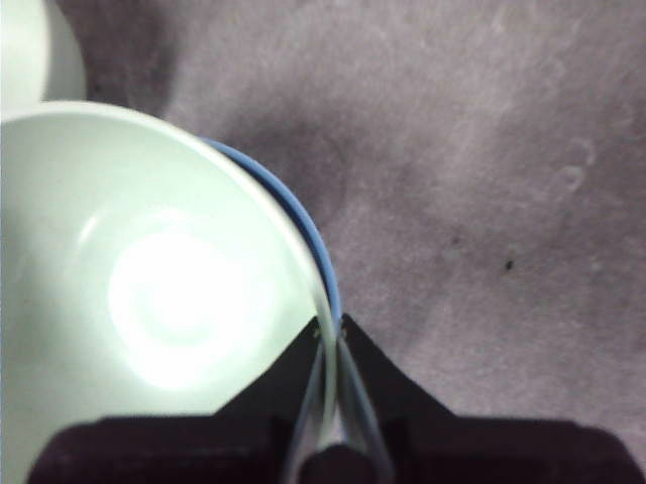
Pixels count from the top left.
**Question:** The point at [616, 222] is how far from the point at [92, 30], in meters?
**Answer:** 0.267 meters

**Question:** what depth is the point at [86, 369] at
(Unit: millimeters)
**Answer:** 160 millimeters

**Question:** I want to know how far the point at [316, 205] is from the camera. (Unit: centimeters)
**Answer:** 21.1 centimeters

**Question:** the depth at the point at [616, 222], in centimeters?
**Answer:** 18.9 centimeters

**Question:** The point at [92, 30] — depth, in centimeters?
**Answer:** 23.8 centimeters

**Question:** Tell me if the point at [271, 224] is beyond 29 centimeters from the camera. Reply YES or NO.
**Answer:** NO

